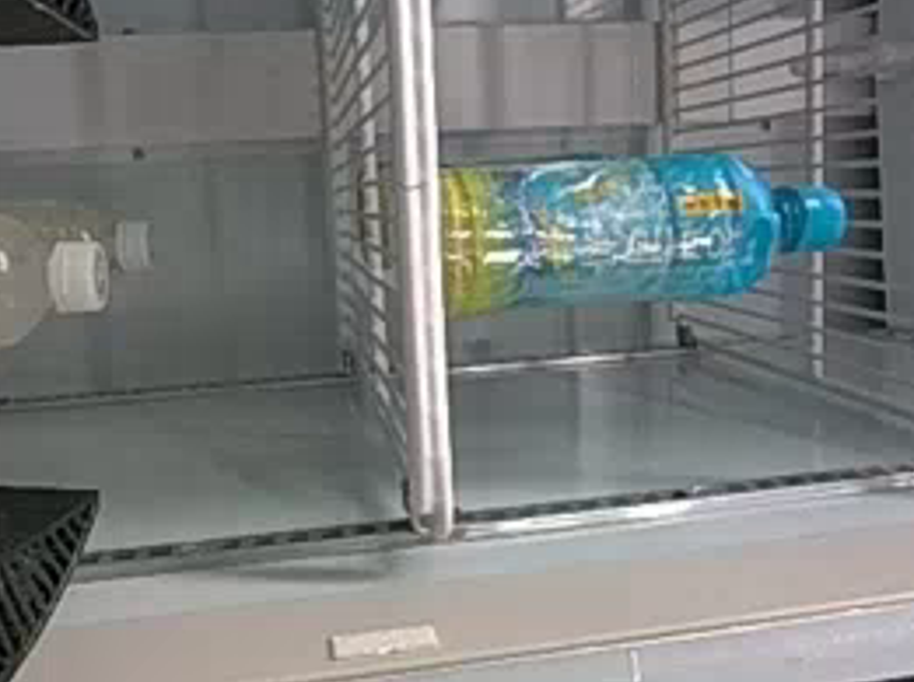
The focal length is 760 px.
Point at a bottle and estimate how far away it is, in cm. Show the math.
Pixel: (590, 229)
Edge pixels: (640, 159), (649, 298)
Size in pixels = √((649 - 640)² + (298 - 159)²) = 139 px
True size ≈ 6.1 cm
Depth = focal length · true size / size in pixels = 760 · 6.1 / 139 = 33.4 cm
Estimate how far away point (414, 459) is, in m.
0.280
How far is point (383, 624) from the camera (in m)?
0.256
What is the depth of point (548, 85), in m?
0.618
